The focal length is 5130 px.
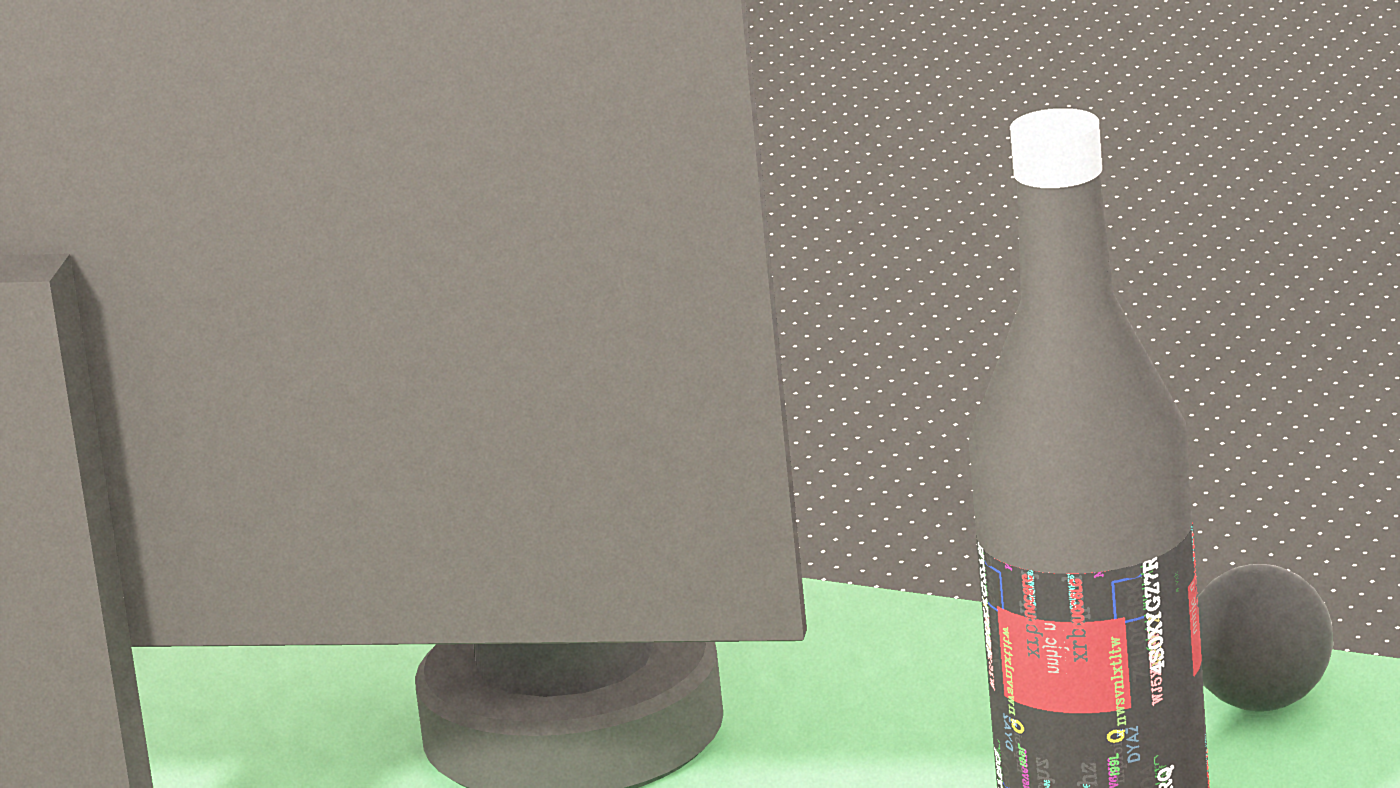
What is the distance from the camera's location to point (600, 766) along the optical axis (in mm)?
1964

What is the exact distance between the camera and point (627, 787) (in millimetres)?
1972

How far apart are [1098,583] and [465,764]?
320 mm

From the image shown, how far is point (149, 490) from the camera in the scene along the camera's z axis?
1.815 metres

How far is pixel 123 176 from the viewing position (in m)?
1.766

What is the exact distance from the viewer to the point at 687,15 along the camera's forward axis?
5.597 feet

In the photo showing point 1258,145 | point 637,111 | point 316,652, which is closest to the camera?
point 637,111

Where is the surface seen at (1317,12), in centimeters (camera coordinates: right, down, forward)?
(66.1, -40.8, 548.8)

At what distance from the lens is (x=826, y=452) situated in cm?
456.2

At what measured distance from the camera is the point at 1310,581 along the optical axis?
4.231m

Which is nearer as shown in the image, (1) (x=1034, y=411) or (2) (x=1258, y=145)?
(1) (x=1034, y=411)

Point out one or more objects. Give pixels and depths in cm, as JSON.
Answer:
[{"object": "bottle", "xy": [1083, 508], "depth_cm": 175.6}]

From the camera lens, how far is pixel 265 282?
1.773m

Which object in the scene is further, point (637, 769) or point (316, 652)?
point (316, 652)

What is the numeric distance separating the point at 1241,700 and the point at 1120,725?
187 millimetres

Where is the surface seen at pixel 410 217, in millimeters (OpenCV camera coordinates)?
(-99, -60, 1754)

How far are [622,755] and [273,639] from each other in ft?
0.618
